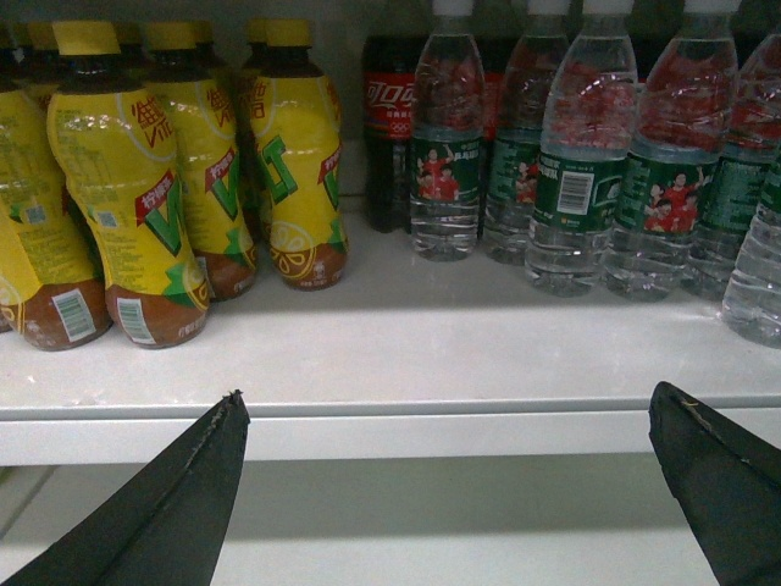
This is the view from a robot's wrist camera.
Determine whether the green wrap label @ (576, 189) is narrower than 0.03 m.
no
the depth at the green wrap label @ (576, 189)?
0.366 m
